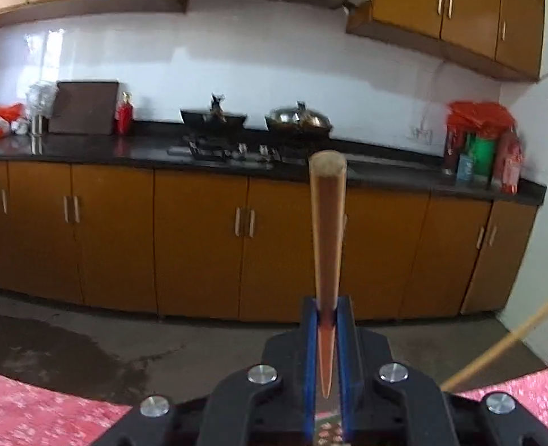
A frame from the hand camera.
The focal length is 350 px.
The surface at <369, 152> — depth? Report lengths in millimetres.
roughly 1955 mm
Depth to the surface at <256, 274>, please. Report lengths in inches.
roughly 59.8 in
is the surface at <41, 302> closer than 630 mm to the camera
no
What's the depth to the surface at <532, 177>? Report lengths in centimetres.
roughly 161.0 cm
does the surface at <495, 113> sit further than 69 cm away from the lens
yes
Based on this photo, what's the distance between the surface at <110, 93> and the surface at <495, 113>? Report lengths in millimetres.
roughly 2248 mm
